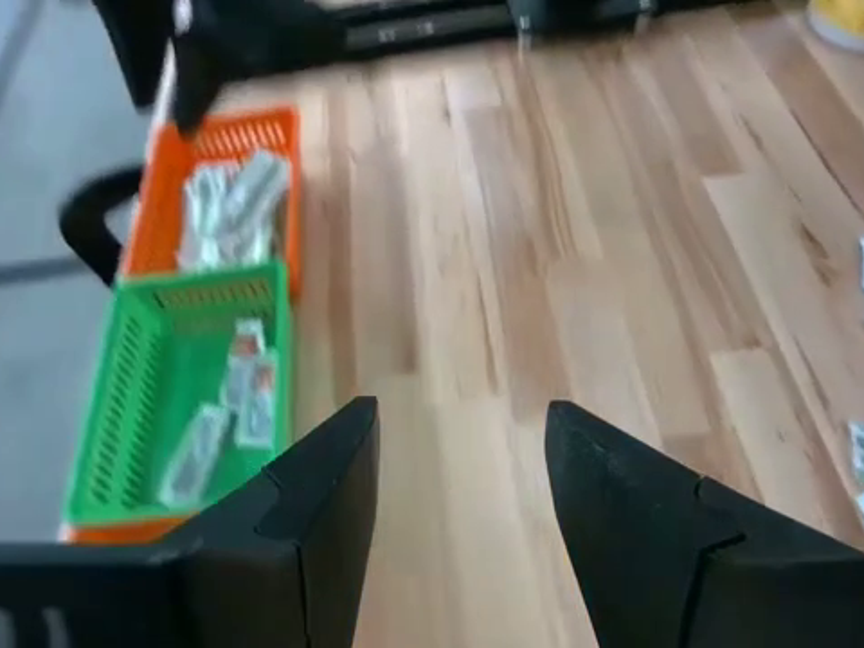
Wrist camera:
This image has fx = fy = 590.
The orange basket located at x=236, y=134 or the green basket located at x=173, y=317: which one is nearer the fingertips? The green basket
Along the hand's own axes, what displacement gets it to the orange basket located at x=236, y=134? 155 mm left, 44 mm up and 374 mm forward
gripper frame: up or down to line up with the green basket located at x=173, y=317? Down
